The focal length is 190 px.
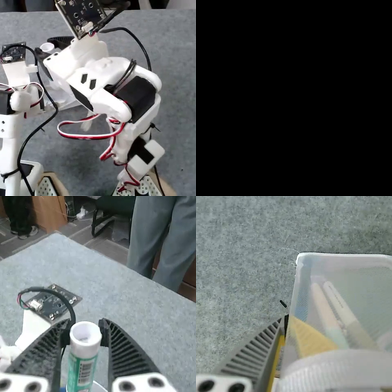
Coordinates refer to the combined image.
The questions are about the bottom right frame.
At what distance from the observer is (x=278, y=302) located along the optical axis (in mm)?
262

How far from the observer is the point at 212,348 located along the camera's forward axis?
10.39 inches

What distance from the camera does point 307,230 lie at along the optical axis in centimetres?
25.1

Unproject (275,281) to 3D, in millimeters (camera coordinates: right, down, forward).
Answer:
(-25, -17, 258)

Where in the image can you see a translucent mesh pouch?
(362, 298)

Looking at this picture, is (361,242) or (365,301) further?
(361,242)

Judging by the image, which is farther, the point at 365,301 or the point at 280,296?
the point at 280,296

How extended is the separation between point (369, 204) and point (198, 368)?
1.081 feet

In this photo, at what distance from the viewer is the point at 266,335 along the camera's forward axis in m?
0.09

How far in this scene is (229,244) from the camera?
9.77 inches

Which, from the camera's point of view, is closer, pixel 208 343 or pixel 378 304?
pixel 378 304

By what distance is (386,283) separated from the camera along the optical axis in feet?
0.64

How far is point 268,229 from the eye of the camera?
24.8 cm

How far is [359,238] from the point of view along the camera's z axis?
0.26m

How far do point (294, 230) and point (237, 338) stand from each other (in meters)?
0.17

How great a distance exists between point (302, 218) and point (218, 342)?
8.10 inches

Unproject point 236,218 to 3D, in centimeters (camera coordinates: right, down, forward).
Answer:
(-7.6, -9.9, 24.4)

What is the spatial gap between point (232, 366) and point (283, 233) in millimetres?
212
